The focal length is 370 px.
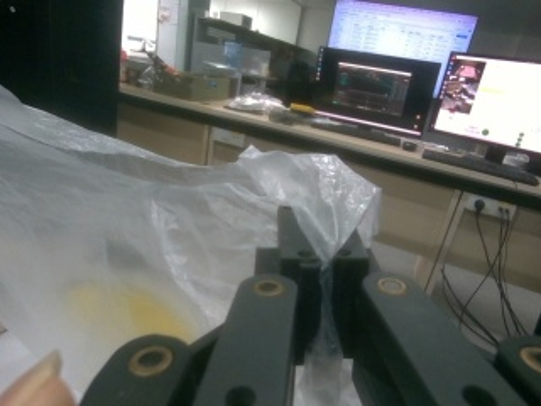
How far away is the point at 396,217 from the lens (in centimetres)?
164.9

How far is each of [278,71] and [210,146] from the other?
3.281 metres

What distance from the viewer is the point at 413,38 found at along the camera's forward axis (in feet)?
13.643

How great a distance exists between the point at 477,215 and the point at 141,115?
1.697 metres

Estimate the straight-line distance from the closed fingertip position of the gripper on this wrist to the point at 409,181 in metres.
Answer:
1.582

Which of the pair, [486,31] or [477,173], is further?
[486,31]

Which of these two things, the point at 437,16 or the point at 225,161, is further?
the point at 437,16

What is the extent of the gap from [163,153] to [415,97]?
133.7 centimetres

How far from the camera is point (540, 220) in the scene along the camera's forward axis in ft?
4.541

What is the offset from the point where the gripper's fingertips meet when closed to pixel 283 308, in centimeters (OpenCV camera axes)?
(-0.9, 1.2, -4.9)

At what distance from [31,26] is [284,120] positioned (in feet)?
3.417

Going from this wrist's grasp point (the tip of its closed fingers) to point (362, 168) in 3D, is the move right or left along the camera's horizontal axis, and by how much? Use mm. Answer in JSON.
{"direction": "right", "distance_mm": 400}

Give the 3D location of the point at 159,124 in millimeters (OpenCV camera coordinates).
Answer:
(-586, -416, 1954)

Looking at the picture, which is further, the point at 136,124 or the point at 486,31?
the point at 486,31

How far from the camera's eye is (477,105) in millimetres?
1613

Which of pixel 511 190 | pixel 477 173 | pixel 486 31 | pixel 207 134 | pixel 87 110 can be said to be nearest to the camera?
pixel 511 190

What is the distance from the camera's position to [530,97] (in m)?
1.482

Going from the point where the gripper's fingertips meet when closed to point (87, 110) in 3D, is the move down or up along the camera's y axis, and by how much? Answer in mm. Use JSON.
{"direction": "up", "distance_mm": 368}

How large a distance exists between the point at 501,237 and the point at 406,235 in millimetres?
372

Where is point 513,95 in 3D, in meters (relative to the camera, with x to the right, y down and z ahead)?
(1.021, -0.453, 1.520)

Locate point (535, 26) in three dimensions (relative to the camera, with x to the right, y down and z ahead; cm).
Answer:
(265.3, -177.4, 361.5)

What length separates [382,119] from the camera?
190.7 centimetres

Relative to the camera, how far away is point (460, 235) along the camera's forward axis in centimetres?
153.8

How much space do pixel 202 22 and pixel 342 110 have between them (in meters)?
2.955

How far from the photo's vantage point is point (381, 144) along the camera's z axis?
1.662 meters

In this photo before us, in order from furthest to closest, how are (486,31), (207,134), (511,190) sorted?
(486,31) → (207,134) → (511,190)

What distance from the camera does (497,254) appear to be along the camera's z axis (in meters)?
1.457
